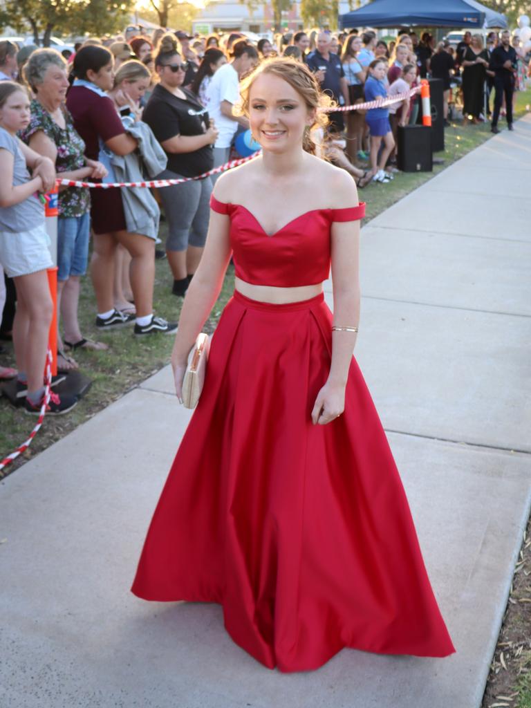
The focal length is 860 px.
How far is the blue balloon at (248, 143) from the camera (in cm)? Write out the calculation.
Edges: (240, 131), (249, 155)
Real size ≈ 24.7 cm
Apparent size = √((249 - 240)² + (155 - 131)²) = 26 px
Distance from the camera = focal length × real size / apparent size = 860 × 24.7 / 26 = 817.0 cm
